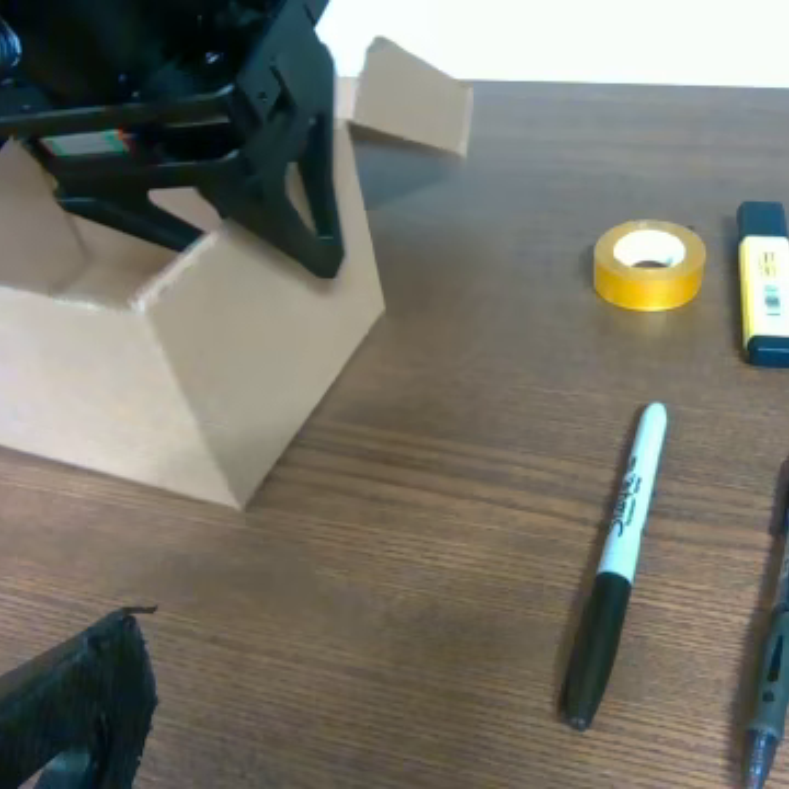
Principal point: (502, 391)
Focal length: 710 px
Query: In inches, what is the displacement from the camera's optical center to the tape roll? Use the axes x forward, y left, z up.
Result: 14.3, -3.0, 2.8
